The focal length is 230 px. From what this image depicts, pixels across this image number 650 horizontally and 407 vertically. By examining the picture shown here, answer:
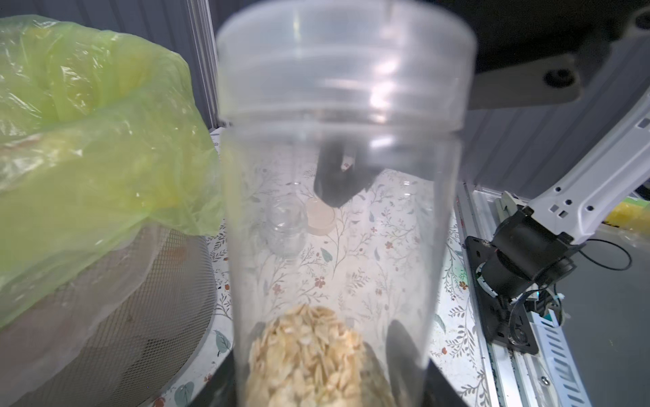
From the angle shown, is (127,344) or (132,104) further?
(127,344)

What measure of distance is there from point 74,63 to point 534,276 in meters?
0.563

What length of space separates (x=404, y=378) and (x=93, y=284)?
16.7 centimetres

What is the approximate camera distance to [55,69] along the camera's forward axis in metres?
0.206

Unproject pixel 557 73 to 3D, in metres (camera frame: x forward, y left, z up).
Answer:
(0.061, -0.063, 0.033)

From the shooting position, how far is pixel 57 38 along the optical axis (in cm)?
20.4

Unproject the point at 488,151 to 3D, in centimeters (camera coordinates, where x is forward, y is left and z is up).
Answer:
(58.2, -41.9, 12.3)

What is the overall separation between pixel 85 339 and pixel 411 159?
0.670 ft

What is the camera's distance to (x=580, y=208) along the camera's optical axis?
261 mm

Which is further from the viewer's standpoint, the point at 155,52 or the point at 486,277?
the point at 486,277

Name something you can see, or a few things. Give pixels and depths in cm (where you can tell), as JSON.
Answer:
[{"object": "empty glass jar", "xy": [285, 229]}, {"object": "clear jar", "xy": [338, 197]}, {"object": "oatmeal", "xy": [313, 356]}, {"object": "clear screw lid", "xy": [347, 66]}, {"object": "beige lid", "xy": [320, 220], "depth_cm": 5.7}]

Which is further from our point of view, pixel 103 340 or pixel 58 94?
pixel 58 94

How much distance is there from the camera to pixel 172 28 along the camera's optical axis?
0.539 meters

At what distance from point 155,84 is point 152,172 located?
5.3 centimetres

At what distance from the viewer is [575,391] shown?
0.305m

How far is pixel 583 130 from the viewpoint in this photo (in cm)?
51.2

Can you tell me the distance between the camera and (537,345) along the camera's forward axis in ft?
1.124

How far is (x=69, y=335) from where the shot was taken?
13.0 centimetres
